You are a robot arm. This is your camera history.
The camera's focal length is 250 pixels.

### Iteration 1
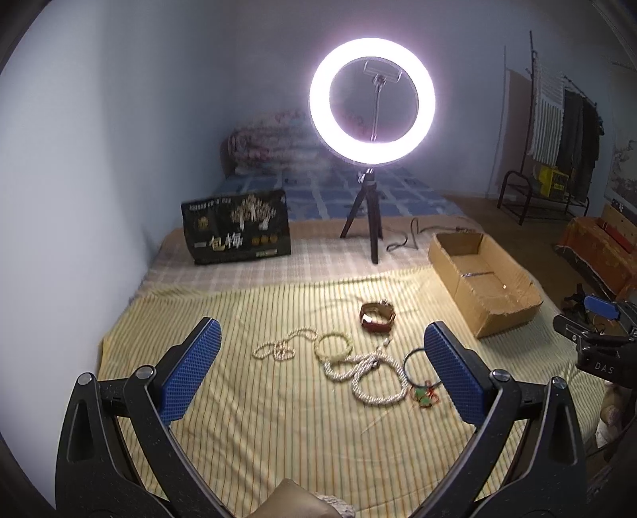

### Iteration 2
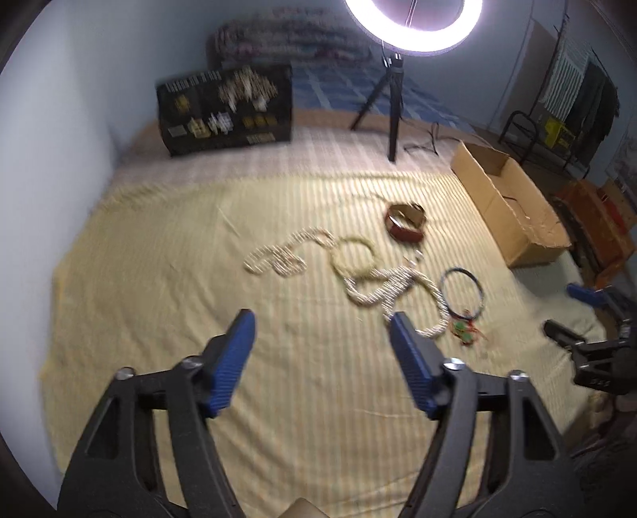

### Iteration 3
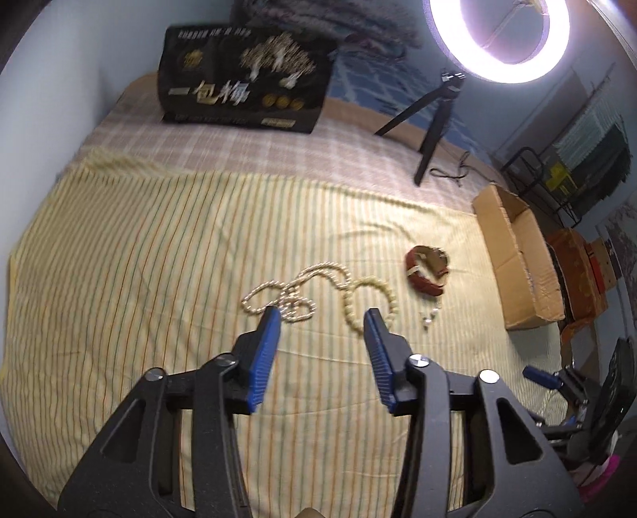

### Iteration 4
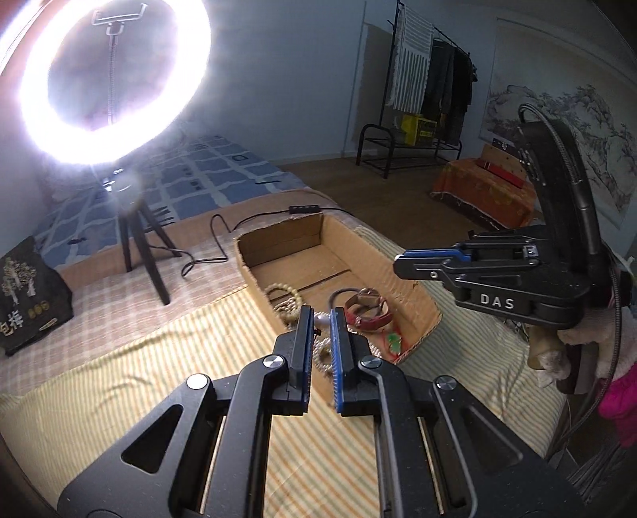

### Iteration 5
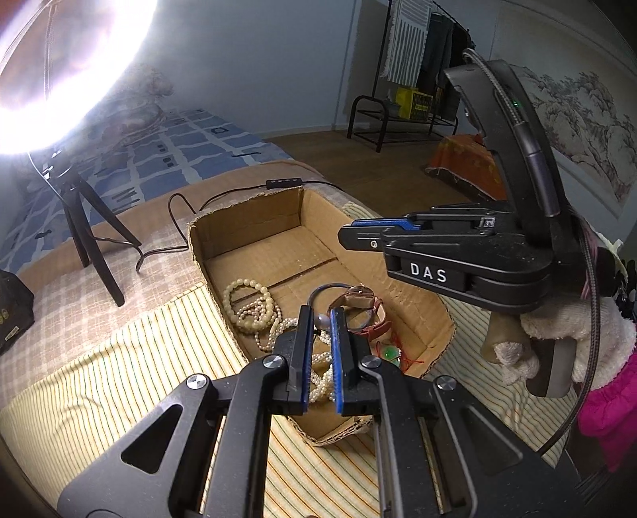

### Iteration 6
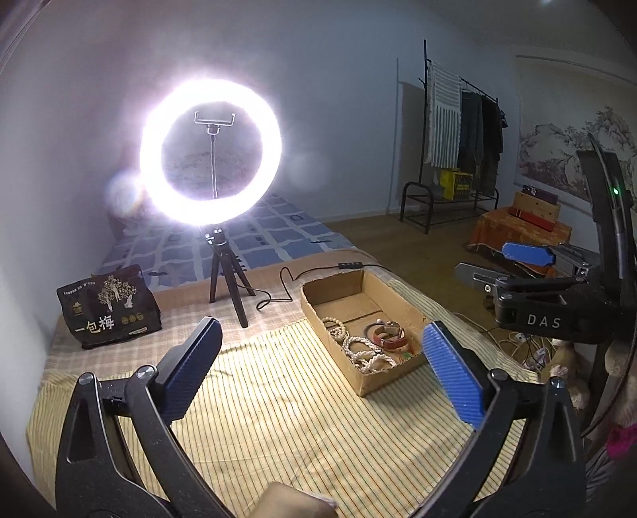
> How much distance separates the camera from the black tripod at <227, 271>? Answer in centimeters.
47.1
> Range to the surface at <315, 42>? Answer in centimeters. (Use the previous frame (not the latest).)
129.6
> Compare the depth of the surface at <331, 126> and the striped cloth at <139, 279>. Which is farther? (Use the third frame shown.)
surface at <331, 126>
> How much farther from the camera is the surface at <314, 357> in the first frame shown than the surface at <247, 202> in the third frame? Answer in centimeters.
9.3
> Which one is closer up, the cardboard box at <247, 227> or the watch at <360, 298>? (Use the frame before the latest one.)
watch
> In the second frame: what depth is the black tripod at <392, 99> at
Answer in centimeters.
36.4
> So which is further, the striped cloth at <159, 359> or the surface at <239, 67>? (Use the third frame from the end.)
surface at <239, 67>
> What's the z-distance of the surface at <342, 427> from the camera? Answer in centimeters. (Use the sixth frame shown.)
28.5
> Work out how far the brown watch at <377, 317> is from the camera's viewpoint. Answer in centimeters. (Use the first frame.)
40.6
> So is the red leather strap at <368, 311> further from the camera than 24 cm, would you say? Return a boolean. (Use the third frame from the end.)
True
